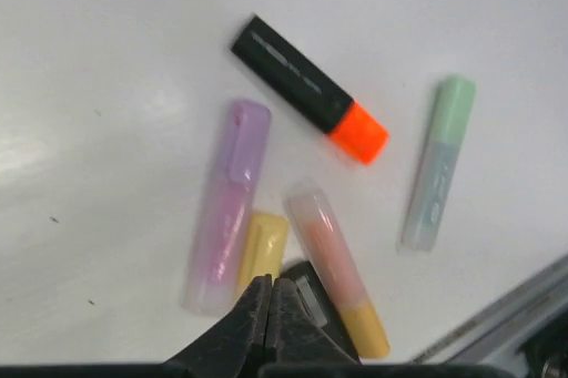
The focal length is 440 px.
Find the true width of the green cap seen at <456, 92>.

around 2.3 cm

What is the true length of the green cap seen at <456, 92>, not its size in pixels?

around 4.6 cm

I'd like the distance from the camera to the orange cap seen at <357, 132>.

around 25.5 cm

